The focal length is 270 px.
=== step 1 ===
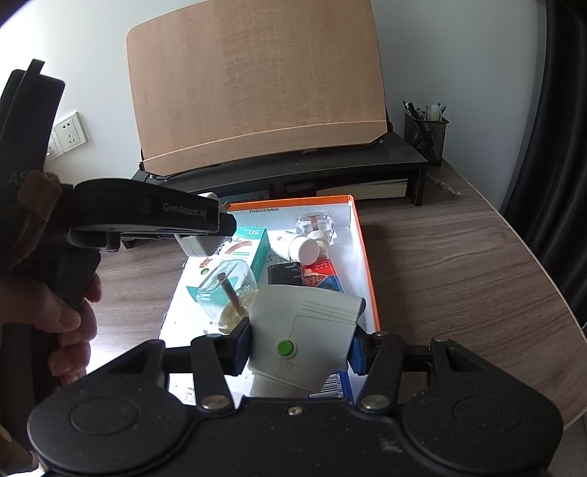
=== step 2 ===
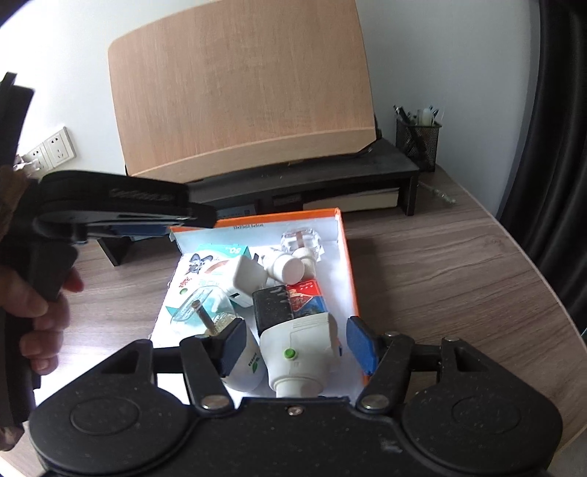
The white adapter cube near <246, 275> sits two hundred sixty-eight millimetres from the camera.
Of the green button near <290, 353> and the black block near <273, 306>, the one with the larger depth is the black block.
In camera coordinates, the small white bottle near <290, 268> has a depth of two hundred seventy-eight millimetres.
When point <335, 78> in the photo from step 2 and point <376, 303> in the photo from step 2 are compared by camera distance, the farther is point <335, 78> in the photo from step 2.
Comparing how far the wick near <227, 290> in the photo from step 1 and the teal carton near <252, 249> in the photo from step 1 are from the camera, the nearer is the wick.
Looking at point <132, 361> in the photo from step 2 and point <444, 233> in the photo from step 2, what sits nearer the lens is point <132, 361> in the photo from step 2.
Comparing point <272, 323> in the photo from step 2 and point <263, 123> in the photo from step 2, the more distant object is point <263, 123> in the photo from step 2.
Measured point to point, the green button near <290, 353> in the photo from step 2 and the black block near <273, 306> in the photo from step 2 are seventy millimetres apart.
